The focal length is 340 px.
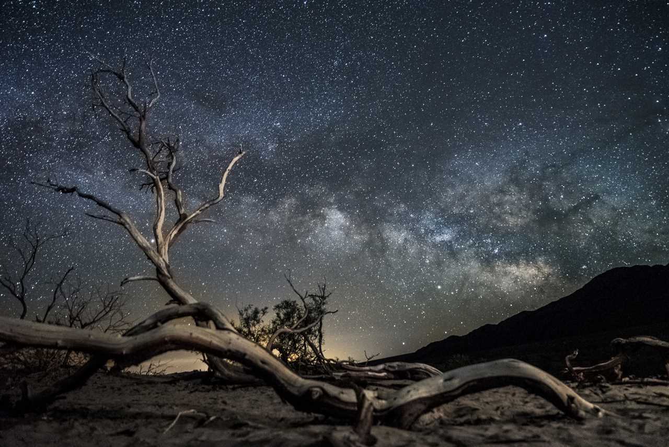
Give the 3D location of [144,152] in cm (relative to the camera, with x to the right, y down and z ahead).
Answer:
(-461, -173, 830)

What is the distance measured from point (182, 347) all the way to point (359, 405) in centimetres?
205

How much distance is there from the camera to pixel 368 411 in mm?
3203

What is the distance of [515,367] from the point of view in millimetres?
4000

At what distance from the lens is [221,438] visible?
3.30 m

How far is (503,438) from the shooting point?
3332 millimetres

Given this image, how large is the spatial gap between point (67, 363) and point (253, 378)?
6.23 meters

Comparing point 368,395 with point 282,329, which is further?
point 282,329

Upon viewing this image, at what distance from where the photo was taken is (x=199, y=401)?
5809mm

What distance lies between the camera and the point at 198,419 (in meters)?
4.05

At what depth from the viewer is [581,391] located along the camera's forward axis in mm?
5926

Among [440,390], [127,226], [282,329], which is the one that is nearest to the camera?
[440,390]

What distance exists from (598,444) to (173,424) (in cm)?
419

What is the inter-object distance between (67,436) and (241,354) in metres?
1.84

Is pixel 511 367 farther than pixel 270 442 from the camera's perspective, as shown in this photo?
Yes

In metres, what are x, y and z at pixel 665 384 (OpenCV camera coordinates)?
(6.20, 3.02, 6.40)

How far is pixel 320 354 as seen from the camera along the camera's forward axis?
8.52 m

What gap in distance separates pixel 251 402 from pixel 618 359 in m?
7.40

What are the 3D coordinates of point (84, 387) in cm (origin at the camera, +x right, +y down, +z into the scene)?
(-509, 335, 697)

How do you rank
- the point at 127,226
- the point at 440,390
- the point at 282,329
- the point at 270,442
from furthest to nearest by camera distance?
the point at 282,329 > the point at 127,226 > the point at 440,390 > the point at 270,442

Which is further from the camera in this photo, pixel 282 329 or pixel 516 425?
pixel 282 329

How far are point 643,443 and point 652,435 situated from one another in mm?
401

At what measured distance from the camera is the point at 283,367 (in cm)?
384
